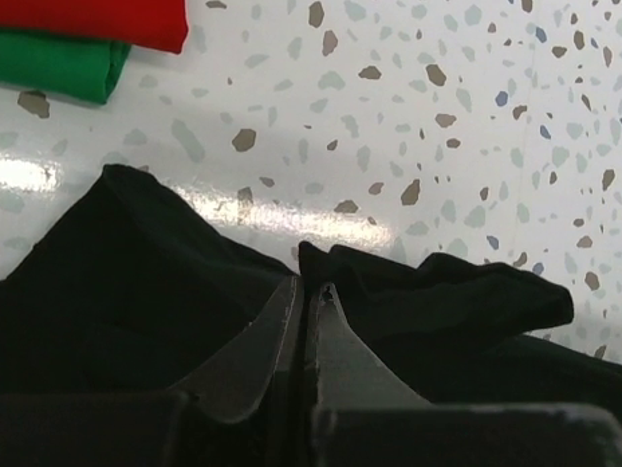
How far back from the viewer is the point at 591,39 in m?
0.49

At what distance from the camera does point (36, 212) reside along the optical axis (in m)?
0.32

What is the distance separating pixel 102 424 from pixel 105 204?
1.052ft

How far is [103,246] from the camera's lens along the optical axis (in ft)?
1.08

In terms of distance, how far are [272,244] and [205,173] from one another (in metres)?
0.07

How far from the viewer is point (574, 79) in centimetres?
48.2

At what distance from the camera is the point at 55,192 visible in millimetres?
324

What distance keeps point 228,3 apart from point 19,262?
216 millimetres

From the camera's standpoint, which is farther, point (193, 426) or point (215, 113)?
point (215, 113)

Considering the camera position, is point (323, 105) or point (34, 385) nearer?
point (34, 385)

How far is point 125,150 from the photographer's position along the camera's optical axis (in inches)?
13.32

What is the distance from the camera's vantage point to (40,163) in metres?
0.32

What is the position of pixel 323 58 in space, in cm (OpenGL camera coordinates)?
(1.0, 13.2, -38.7)

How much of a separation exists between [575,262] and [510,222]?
8.8 cm

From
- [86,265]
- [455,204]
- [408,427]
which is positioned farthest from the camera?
[455,204]

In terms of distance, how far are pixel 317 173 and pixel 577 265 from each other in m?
0.28

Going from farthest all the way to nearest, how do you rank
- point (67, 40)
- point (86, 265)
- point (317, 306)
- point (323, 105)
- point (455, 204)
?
point (455, 204)
point (323, 105)
point (86, 265)
point (67, 40)
point (317, 306)

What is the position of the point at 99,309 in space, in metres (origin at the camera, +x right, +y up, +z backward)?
(-0.126, -0.045, -0.321)

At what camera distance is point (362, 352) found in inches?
3.65

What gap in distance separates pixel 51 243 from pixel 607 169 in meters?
0.49

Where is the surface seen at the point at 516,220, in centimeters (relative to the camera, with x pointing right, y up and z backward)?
(18.3, 1.1, -45.5)

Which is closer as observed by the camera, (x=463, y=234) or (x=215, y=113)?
(x=215, y=113)

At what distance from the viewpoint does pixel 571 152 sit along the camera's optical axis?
0.48 metres
